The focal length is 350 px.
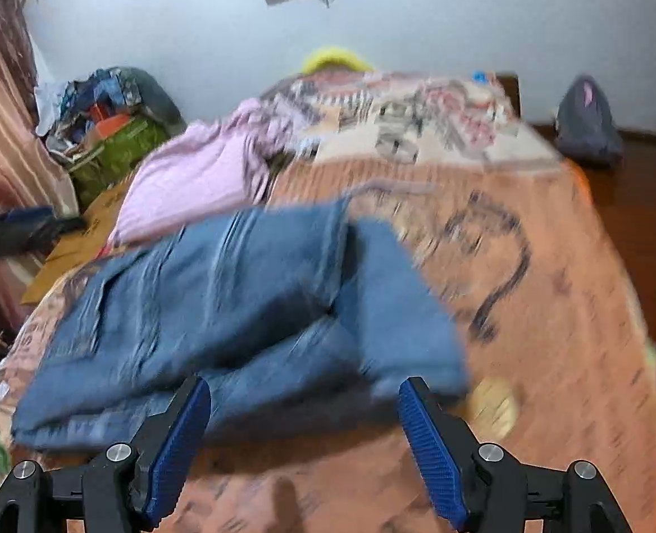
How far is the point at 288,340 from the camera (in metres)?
0.17

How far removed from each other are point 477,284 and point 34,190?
2074mm

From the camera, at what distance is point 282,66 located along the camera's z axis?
148.9 cm

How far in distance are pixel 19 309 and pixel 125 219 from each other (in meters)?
1.40

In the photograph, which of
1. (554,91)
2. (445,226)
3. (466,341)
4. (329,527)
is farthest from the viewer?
(554,91)

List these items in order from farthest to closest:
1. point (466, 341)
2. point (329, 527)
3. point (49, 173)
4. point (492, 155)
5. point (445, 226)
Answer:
point (49, 173) → point (492, 155) → point (445, 226) → point (466, 341) → point (329, 527)

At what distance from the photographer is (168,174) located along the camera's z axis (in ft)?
1.68

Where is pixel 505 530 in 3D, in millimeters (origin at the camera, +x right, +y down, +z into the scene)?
(36, 49, 46)

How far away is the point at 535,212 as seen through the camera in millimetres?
345

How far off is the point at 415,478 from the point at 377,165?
37.5 cm

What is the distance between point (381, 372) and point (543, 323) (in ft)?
0.54

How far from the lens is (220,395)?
0.14 m

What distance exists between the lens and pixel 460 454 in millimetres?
72

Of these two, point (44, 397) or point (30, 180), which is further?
point (30, 180)

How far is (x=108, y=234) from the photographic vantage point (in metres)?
0.75

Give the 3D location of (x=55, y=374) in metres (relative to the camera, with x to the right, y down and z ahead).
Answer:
(-0.169, 0.064, 0.158)

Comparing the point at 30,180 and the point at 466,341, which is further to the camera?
the point at 30,180

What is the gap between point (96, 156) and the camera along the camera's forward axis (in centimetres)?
144.0

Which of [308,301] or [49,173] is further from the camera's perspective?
[49,173]

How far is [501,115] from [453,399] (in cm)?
50.7

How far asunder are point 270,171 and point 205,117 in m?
1.50

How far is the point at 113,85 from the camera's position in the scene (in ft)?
4.47

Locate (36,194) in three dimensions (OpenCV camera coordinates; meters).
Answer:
(-1.566, -0.444, 1.359)
